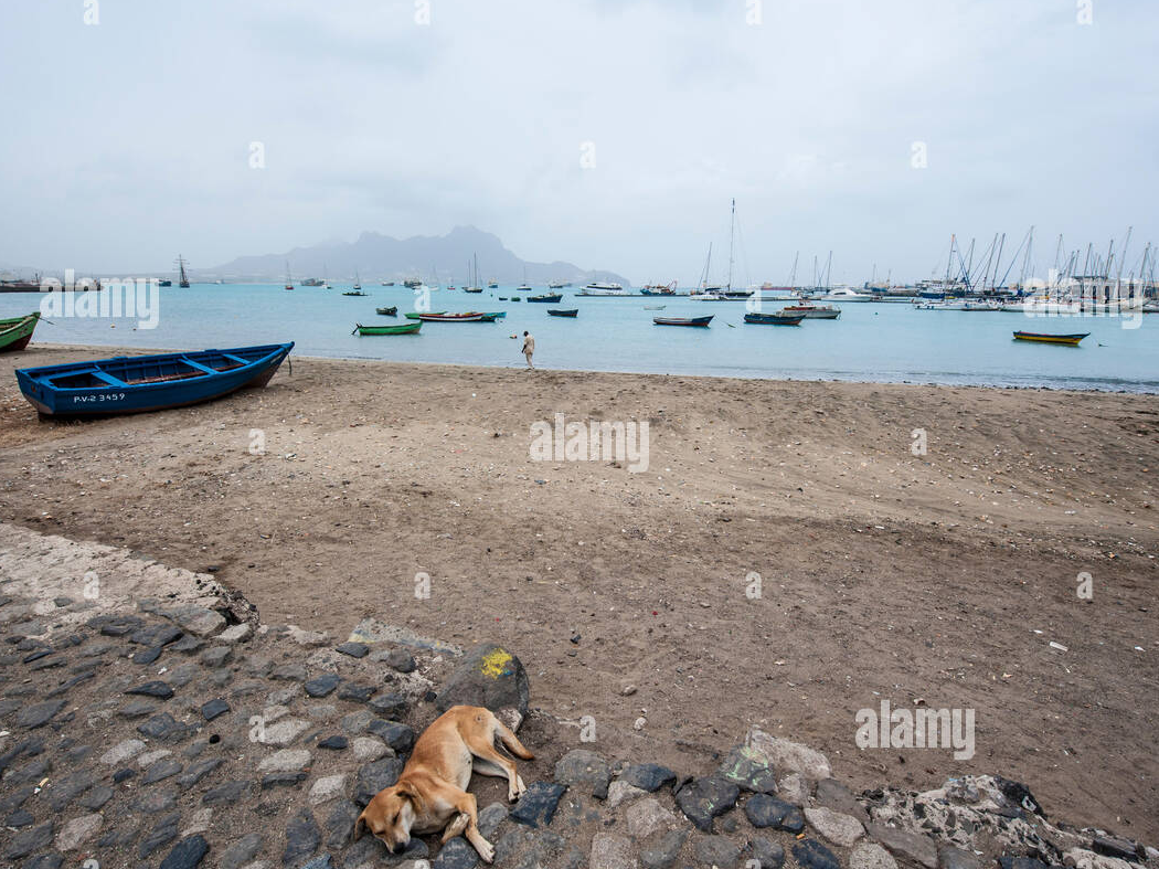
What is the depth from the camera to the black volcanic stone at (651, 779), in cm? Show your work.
Edges: (623, 768), (671, 784)
Actual size across the view ≈ 34.2 cm
Size in the image = √((671 - 623)² + (784 - 768)²) = 51 px
Focal length ≈ 580 px
Depth = focal length × actual size / size in the image = 580 × 34.2 / 51 = 388.9 cm
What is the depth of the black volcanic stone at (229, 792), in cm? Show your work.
Edges: (203, 796), (248, 792)
Actual size across the view ≈ 28.5 cm
Size in the image = √((248 - 203)² + (796 - 792)²) = 45 px
Depth = focal length × actual size / size in the image = 580 × 28.5 / 45 = 367.3 cm
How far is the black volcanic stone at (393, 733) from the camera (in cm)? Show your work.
Edges: (371, 720), (412, 747)
Actual size across the view ≈ 35.2 cm
Size in the image = √((412 - 371)² + (747 - 720)²) = 49 px
Depth = focal length × actual size / size in the image = 580 × 35.2 / 49 = 416.7 cm
